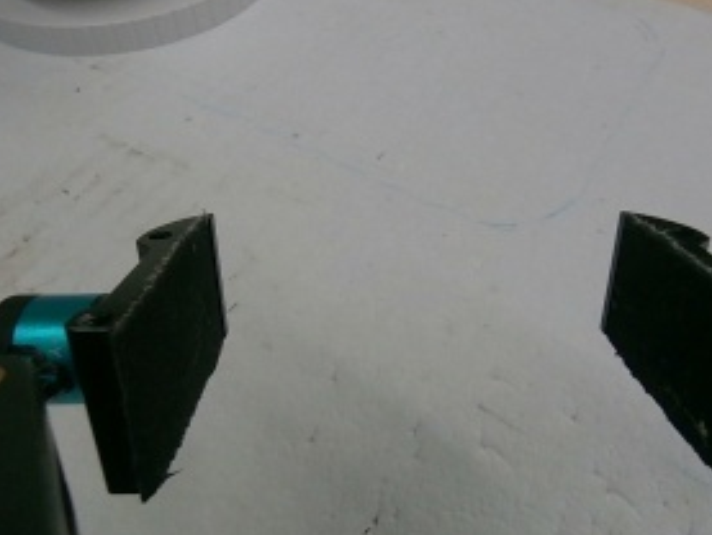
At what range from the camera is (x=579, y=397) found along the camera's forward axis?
157 millimetres

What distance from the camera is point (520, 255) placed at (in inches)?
7.50

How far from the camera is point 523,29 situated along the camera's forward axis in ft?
0.93

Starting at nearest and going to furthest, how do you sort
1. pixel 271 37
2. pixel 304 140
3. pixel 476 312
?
pixel 476 312, pixel 304 140, pixel 271 37

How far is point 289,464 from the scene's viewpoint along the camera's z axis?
149 mm

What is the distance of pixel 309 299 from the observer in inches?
7.18

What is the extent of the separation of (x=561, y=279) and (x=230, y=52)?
19.5 cm

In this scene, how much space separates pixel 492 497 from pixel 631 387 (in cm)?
5.4

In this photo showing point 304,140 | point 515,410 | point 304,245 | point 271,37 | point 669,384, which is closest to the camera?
point 669,384

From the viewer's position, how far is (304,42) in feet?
0.93

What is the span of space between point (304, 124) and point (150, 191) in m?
0.07

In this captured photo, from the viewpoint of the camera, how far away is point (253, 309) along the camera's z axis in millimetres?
181

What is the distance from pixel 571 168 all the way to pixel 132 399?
7.49 inches

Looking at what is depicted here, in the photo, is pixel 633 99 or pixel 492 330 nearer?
pixel 492 330

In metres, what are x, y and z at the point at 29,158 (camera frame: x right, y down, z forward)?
(-0.135, -0.045, 0.234)

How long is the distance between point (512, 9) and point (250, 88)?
0.15 metres

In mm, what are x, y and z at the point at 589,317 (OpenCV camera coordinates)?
(74, 16, 174)

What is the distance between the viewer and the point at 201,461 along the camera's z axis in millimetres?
150

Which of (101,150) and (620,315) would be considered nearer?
(620,315)

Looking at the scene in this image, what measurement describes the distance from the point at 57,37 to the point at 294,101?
128 millimetres

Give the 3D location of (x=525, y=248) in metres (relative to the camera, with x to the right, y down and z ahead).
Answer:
(0.059, -0.007, 0.193)

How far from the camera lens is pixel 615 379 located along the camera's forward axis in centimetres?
16.0
